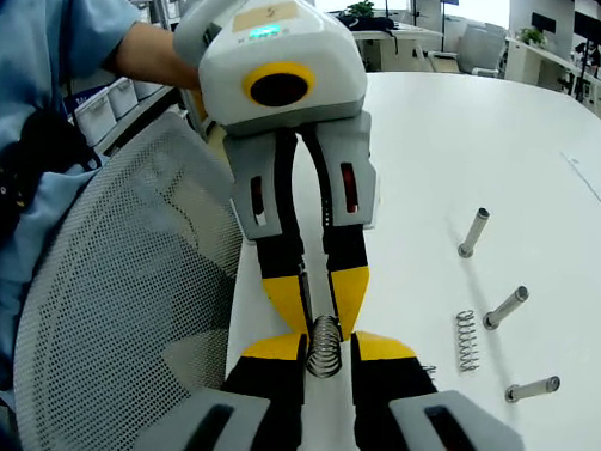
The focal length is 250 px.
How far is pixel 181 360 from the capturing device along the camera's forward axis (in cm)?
21.2

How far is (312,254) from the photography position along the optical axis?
0.26 metres

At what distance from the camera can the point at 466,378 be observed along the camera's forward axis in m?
0.14

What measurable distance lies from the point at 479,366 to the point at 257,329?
19.8 centimetres

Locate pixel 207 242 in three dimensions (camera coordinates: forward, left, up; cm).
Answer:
(30.5, 11.8, -2.2)

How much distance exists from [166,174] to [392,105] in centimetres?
43.6

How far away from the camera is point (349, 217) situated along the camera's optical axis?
13.2cm

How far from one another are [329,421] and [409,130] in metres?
0.42

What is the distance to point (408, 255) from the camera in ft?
0.77

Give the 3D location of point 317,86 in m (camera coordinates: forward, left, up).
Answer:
(0.091, -0.006, 0.056)

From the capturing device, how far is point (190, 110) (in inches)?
73.16

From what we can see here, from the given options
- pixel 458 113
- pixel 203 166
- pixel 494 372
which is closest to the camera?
pixel 494 372

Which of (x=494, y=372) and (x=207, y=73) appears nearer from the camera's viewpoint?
(x=207, y=73)

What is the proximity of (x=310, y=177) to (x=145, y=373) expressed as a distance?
0.31 m

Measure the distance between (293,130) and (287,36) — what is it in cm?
7.4

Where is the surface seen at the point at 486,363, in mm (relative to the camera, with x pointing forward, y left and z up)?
(144, -151, -119)

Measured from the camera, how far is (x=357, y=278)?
13.1 cm

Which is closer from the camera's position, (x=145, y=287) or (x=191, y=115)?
(x=145, y=287)

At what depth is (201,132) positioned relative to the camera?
79.54 inches

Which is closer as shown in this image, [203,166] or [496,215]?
[496,215]

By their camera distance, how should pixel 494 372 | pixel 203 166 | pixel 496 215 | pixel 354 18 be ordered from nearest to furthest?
1. pixel 494 372
2. pixel 496 215
3. pixel 203 166
4. pixel 354 18

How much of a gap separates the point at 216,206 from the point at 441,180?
0.989ft

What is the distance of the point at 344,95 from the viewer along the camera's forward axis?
3.94 inches
